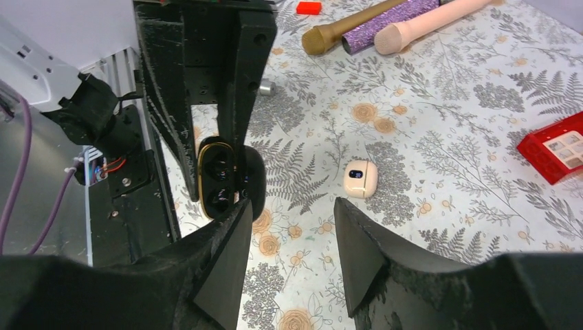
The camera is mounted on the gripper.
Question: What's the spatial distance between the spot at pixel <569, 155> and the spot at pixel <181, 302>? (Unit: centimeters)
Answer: 49.8 cm

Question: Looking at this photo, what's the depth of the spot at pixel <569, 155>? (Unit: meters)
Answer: 0.380 m

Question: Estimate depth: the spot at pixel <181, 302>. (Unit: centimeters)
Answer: 6.0 cm

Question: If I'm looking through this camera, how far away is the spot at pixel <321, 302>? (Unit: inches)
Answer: 14.0 in

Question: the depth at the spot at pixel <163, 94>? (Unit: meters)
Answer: 0.170 m

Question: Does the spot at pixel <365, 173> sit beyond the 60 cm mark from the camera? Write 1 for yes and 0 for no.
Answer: 0

